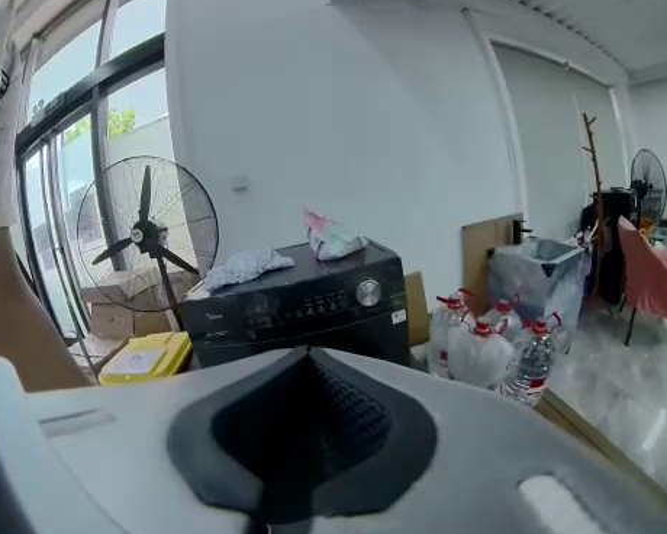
In this picture, how far from the camera is pixel (218, 151)? Answer in a sentence. -> The camera sees pixel (218, 151) at a depth of 40.8 inches.
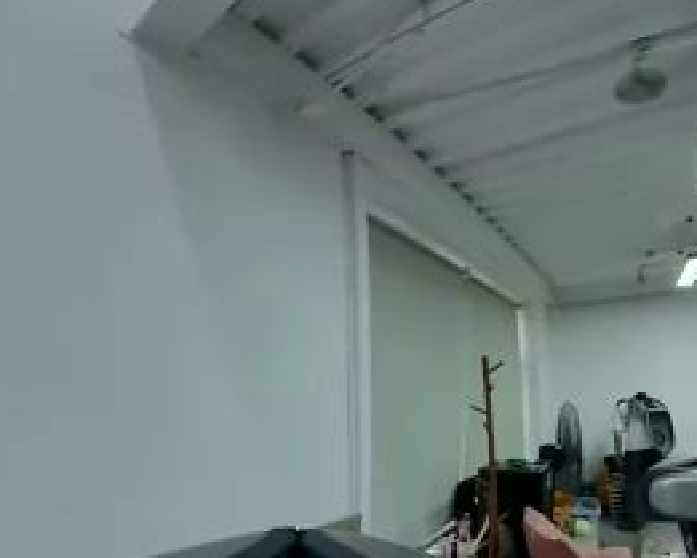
In this picture, how far from the camera is pixel (476, 369)? Answer in a sentence. -> The camera sees pixel (476, 369) at a depth of 130.5 inches.
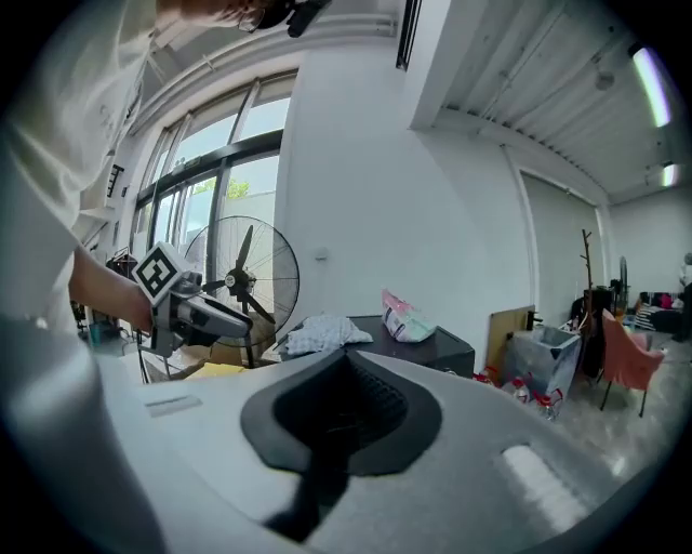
In this picture, how far from the camera is pixel (441, 317)? Answer in a sentence. -> The camera sees pixel (441, 317) at a depth of 42.2 inches.
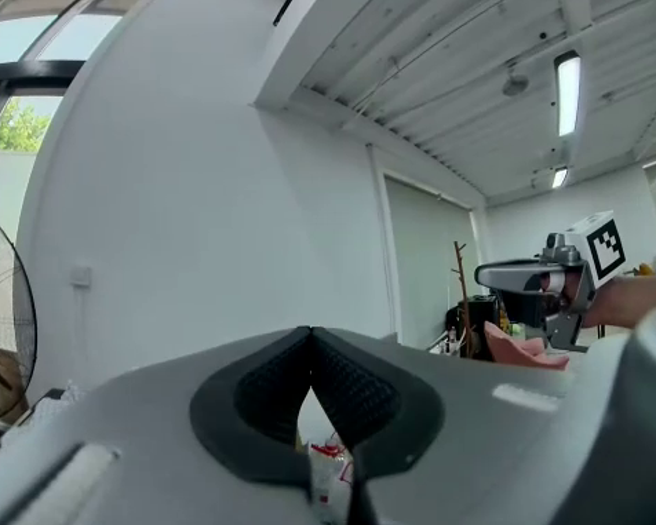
In this picture, how far from the camera is pixel (381, 44)? Answer in a sentence. -> The camera sees pixel (381, 44) at a depth of 34.1 inches.
